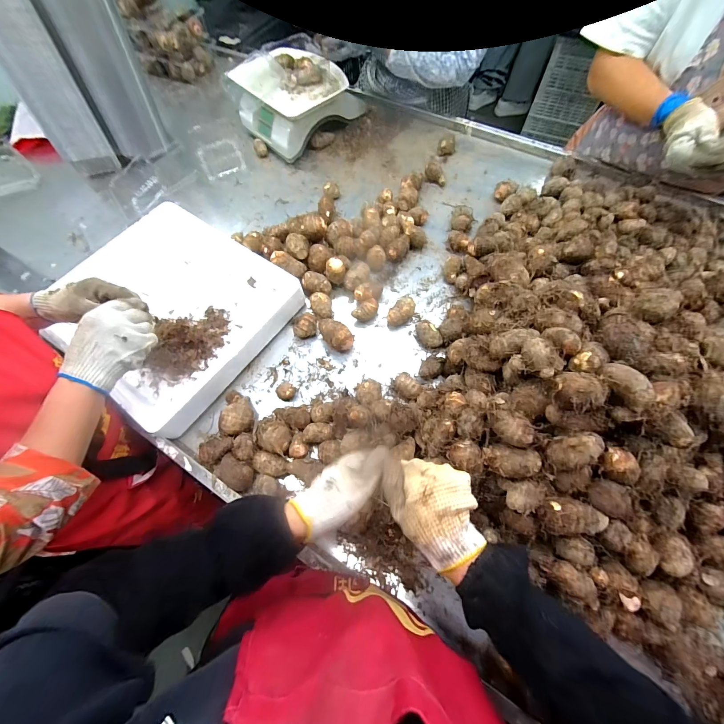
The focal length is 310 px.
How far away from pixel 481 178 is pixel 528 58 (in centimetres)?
179.5

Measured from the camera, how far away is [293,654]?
0.778 feet

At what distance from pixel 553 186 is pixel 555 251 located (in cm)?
22.4

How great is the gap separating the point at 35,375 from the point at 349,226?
61.2 cm

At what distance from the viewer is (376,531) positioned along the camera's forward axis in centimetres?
48.6

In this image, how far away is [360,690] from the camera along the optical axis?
0.215 metres

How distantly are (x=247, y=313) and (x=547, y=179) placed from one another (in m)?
0.799

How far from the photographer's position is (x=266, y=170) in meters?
0.864

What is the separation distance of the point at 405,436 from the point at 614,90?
0.862m

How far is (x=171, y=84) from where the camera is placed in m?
1.029

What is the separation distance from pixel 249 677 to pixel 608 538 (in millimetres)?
425

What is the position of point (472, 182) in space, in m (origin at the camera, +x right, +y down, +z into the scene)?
(0.283, -0.461, 0.799)

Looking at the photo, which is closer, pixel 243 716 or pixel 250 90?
pixel 243 716

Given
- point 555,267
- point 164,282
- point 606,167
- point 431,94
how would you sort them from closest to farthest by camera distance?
point 555,267
point 164,282
point 606,167
point 431,94

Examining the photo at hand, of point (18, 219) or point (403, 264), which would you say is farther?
point (18, 219)

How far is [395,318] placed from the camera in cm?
62.6

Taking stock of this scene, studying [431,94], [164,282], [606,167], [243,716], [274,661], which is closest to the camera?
[243,716]

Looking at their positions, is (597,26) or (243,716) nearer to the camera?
(243,716)

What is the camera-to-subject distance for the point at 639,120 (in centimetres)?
67.4

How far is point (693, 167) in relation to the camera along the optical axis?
1.806 feet

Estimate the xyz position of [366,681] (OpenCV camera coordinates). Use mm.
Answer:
(3, 226, 220)

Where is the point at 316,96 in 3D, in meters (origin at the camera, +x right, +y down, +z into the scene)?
(-0.113, -0.665, 0.778)

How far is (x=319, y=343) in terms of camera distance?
64.2 cm
